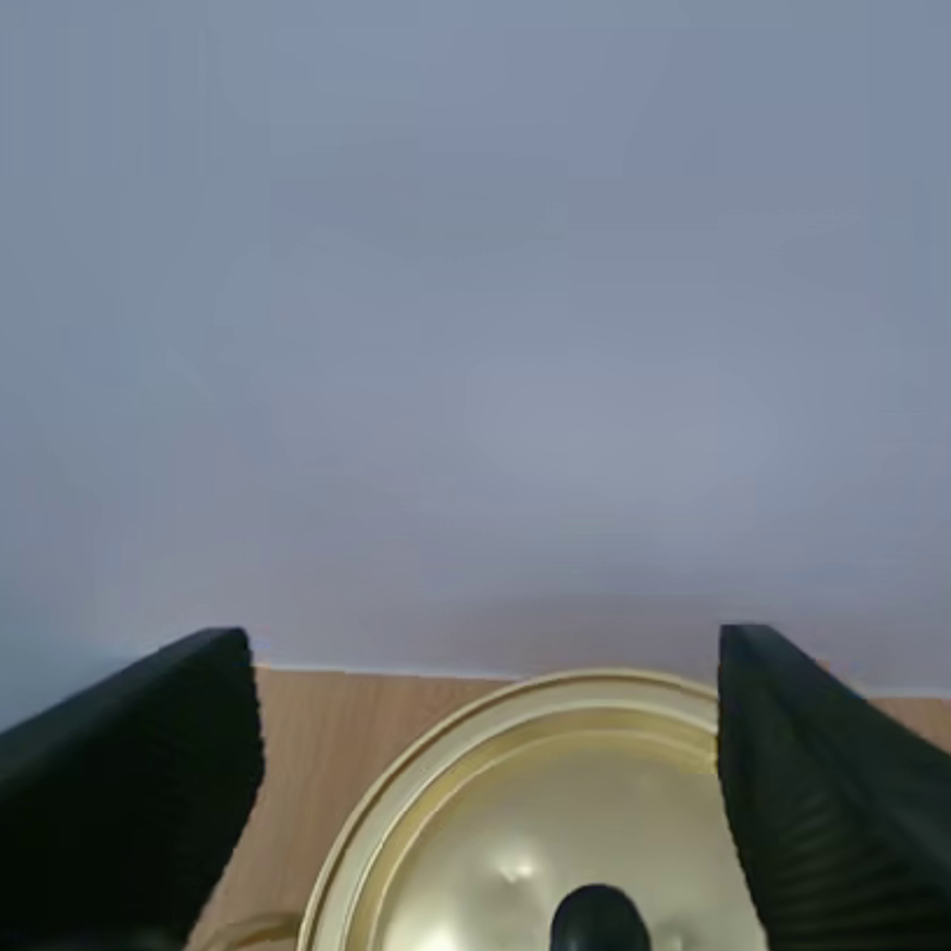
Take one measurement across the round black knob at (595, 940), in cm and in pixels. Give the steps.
Real size ≈ 2.4 cm
Opposite edges: (551, 940), (649, 940)
Size in pixels = 649 - 551 = 98 px
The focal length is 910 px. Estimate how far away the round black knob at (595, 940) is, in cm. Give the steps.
Depth = focal length · real size / size in pixels = 910 · 2.4 / 98 = 22.3 cm
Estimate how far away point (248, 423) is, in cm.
25.9
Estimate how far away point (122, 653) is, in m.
0.389
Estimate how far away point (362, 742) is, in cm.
36.2
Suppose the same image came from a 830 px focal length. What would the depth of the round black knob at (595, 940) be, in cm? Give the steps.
Depth = focal length · real size / size in pixels = 830 · 2.4 / 98 = 20.3 cm
